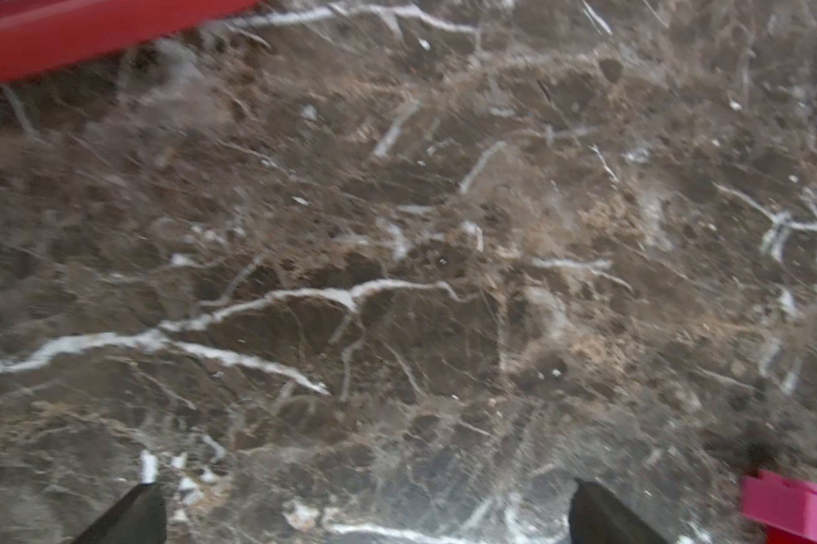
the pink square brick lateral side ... Right
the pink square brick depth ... 19.6 centimeters
